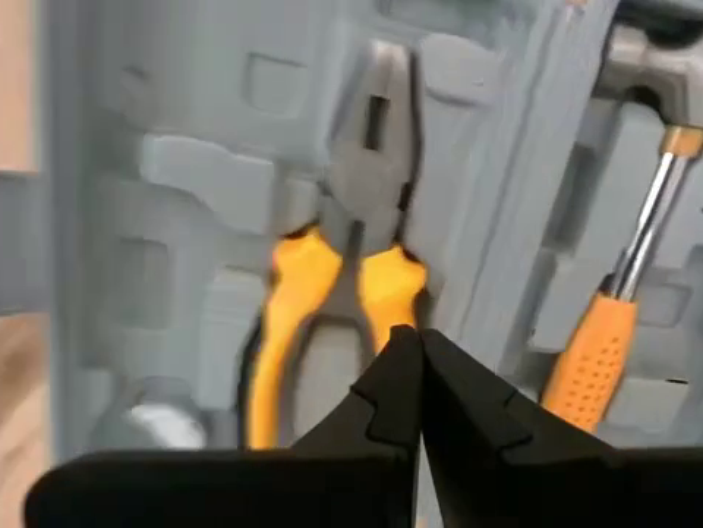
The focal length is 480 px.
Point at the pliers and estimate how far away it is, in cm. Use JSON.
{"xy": [375, 141], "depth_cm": 13.9}
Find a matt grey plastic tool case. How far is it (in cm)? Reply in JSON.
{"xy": [194, 85], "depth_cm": 13.7}
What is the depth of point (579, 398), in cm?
16.8
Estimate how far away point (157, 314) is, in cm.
16.1
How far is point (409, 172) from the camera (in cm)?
14.1
